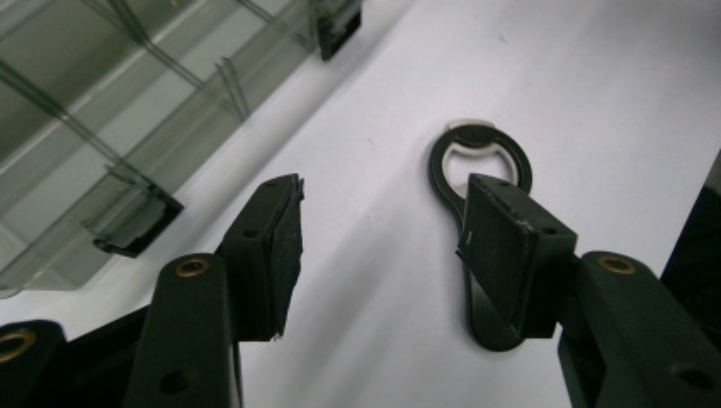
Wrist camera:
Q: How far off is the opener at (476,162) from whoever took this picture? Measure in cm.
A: 17.1 centimetres
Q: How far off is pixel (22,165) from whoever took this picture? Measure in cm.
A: 15.2 centimetres
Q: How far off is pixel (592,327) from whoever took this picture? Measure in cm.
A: 6.4 centimetres
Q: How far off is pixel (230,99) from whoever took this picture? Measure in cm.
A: 14.4 centimetres
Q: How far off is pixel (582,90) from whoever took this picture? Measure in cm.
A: 18.9 centimetres
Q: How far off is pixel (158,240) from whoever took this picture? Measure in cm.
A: 14.9 centimetres
